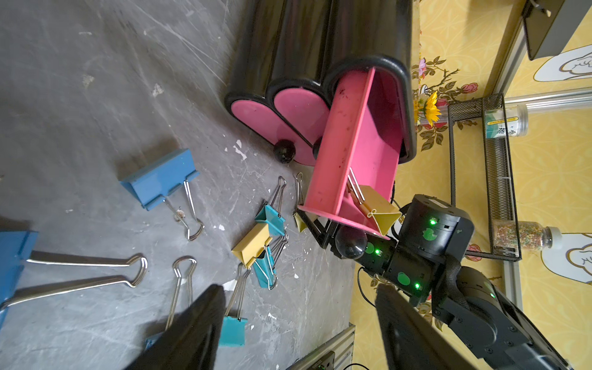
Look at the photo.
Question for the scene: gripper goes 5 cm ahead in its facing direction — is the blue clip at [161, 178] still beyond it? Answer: yes
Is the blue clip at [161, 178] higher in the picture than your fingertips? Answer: Yes.
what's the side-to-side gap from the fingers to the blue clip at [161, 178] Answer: 10.8 cm left.
